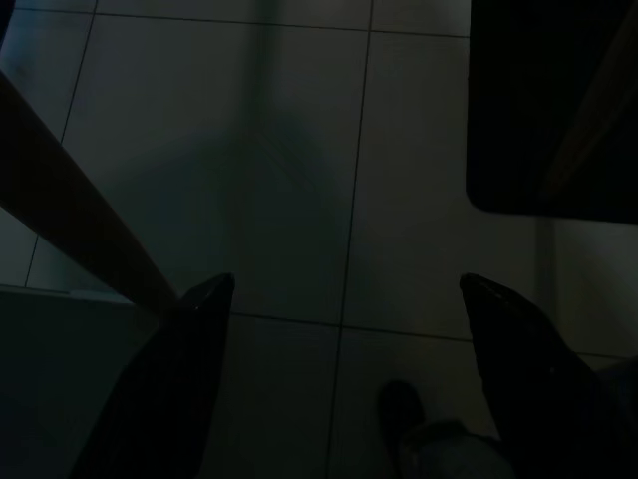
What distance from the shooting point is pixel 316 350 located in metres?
0.652

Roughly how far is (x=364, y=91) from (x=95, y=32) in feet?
1.857

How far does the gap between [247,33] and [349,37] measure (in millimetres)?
201

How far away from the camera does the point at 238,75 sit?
76.7 centimetres

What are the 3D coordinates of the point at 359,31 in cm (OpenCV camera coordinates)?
(7.8, -40.5, 76.9)

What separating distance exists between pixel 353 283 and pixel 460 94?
401mm

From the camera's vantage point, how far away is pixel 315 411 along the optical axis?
63.3 cm

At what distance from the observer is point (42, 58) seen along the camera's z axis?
0.804 metres

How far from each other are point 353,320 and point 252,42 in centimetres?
56.5

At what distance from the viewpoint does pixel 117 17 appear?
0.809 metres

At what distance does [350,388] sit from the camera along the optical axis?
637 millimetres

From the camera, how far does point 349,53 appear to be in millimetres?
760

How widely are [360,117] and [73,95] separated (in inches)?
22.44

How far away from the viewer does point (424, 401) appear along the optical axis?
0.626 metres

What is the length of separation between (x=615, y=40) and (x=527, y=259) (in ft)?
1.131

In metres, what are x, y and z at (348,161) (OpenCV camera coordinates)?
(0.052, -0.142, 0.714)

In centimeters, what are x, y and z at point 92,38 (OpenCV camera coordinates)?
(-46.3, -41.2, 80.5)

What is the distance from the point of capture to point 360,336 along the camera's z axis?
0.652 meters
